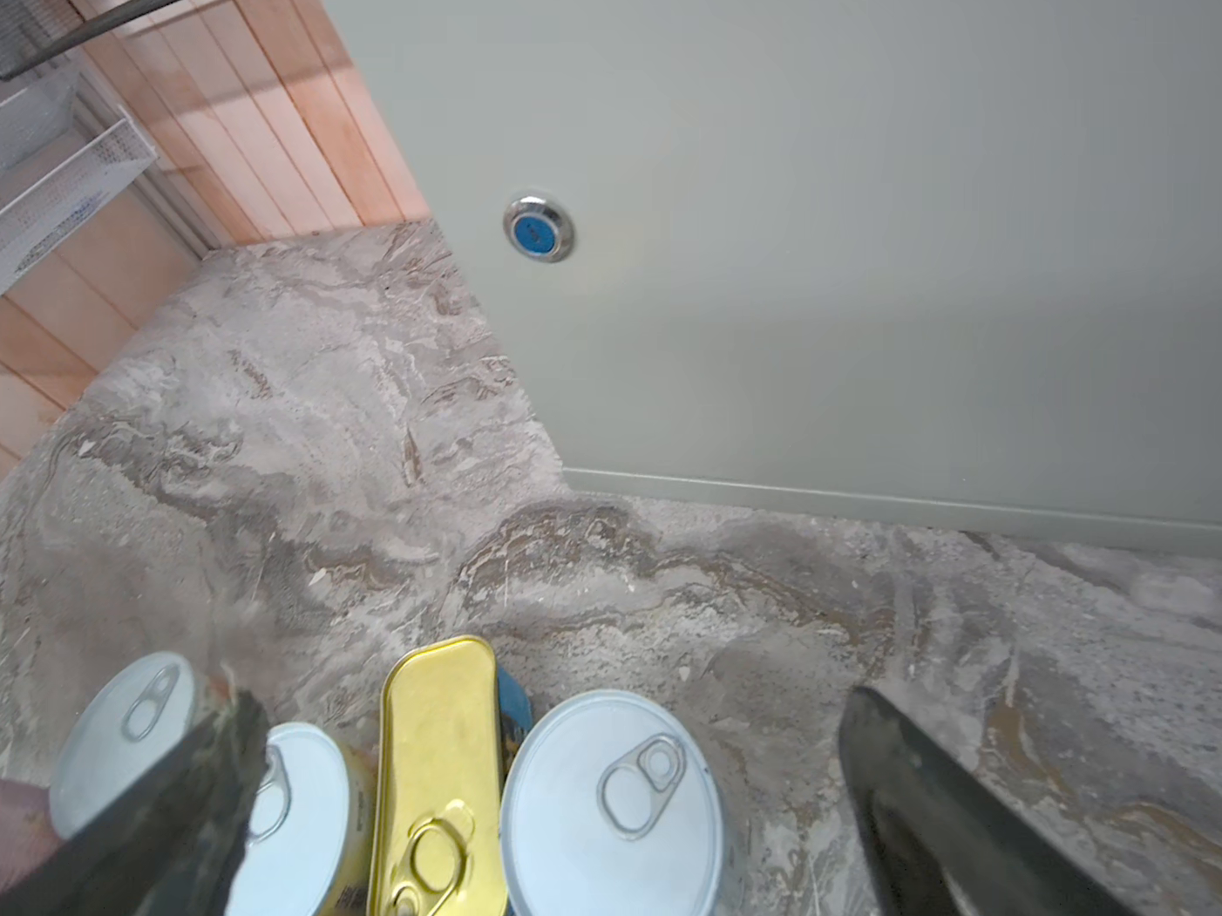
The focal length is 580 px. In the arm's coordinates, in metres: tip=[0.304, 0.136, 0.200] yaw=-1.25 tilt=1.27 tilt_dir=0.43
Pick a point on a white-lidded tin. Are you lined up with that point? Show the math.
White-lidded tin: pixel (619, 840)
Where the gripper would land, going straight down: (686, 855)
Offset right in the picture ≈ -0.021 m
Offset up in the picture ≈ 0.005 m
Picture right, in the arm's axes = (cos(yaw), sin(yaw)) = (cos(-1.25), sin(-1.25)) = (0.315, -0.949)
Picture up, in the arm's axes = (-sin(yaw), cos(yaw)) = (0.949, 0.315)
Move = offset right × picture right + offset up × picture up = -0.021 × (0.315, -0.949) + 0.005 × (0.949, 0.315) = (-0.002, 0.022) m
Goal = tip + move = (0.304, 0.136) + (-0.002, 0.022) = (0.302, 0.158) m
Distance to move = √((-0.002)² + 0.022²) = 0.022 m
Lined up (within 0.02 m)? 0.022 ≥ 0.02, so no
